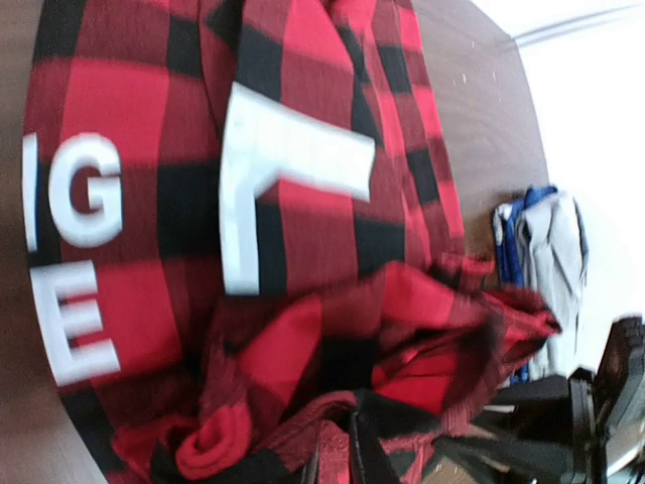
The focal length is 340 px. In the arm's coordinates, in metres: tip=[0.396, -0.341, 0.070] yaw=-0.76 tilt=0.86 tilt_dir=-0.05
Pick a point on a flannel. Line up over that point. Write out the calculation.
Flannel: at (188, 382)
Where the gripper would land: (283, 403)
Offset right in the picture ≈ -0.027 m
Offset up in the picture ≈ 0.004 m
Picture right, in the arm's axes = (cos(yaw), sin(yaw)) = (cos(-0.76), sin(-0.76)) = (0.725, -0.689)
Picture up, in the arm's axes = (-sin(yaw), cos(yaw)) = (0.689, 0.725)
Move = offset right * picture right + offset up * picture up = -0.027 * (0.725, -0.689) + 0.004 * (0.689, 0.725) = (-0.017, 0.022) m
Target = tip + move = (0.396, -0.341) + (-0.017, 0.022) = (0.379, -0.319) m
Length of the move = sqrt((-0.017)^2 + 0.022^2) = 0.028 m
Lined up before moving (within 0.02 m)? 0.028 >= 0.02, so no
